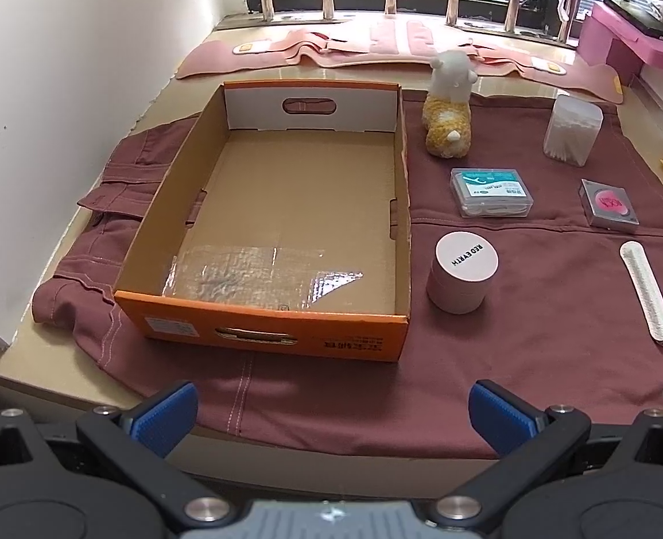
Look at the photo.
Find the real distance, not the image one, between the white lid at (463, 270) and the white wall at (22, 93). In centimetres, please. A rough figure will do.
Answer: It's about 48 centimetres.
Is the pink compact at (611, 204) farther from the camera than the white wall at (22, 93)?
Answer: Yes.
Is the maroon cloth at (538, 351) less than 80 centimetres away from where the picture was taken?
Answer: Yes.
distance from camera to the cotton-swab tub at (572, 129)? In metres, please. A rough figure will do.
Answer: The cotton-swab tub at (572, 129) sits about 0.46 metres away.
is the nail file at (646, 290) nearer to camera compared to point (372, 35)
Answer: Yes.
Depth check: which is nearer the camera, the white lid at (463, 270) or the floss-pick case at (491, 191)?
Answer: The white lid is closer to the camera.
